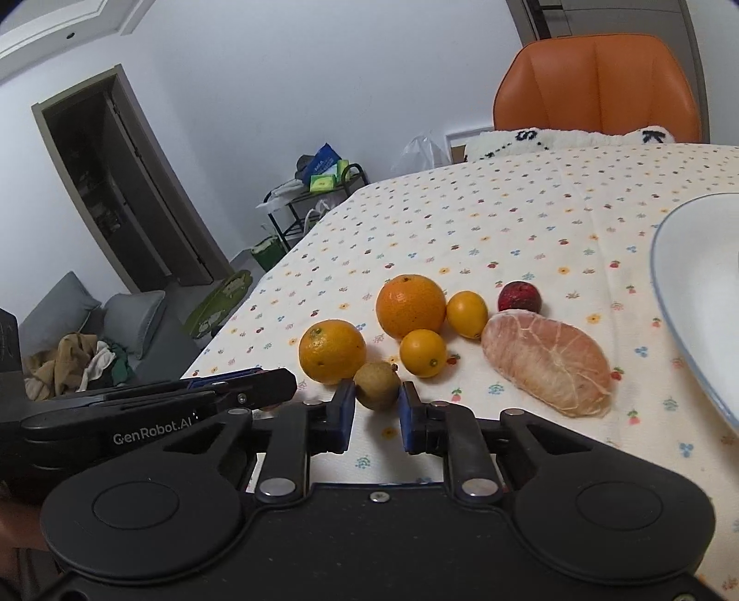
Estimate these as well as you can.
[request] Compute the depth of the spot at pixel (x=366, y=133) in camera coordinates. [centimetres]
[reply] around 169.2 centimetres
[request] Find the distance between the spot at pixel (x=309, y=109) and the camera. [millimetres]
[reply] around 1688 millimetres
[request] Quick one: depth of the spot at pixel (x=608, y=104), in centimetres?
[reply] around 51.7 centimetres
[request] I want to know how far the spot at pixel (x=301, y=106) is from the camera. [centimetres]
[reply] around 168.7 centimetres
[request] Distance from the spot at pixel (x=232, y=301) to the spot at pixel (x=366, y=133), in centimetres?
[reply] around 141.1 centimetres
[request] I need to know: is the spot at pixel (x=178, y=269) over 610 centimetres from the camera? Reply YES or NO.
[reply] NO
